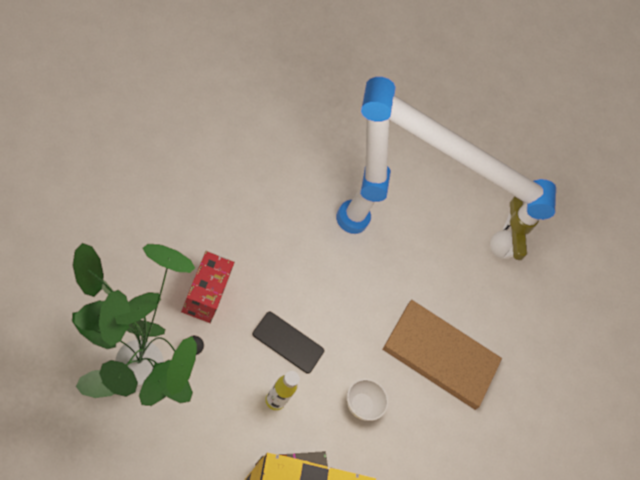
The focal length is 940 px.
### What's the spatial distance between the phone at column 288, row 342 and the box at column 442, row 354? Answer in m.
0.4 meters

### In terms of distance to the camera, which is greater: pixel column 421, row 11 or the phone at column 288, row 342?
pixel column 421, row 11

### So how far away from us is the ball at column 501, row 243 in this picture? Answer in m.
2.2 meters

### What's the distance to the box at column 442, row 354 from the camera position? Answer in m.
2.1 meters

